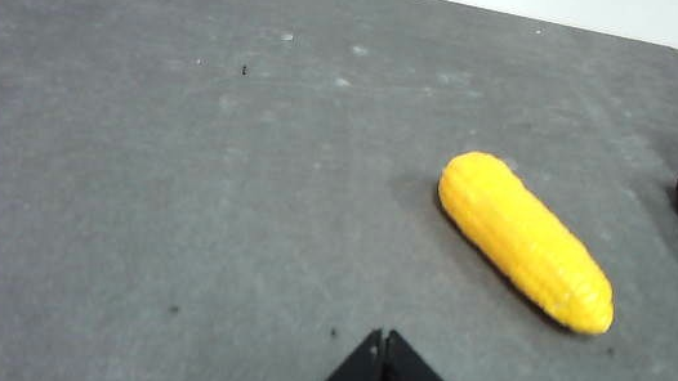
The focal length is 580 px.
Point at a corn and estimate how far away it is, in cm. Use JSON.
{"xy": [525, 241], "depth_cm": 31.0}
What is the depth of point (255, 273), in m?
0.292
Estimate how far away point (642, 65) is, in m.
0.682
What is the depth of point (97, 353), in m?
0.239
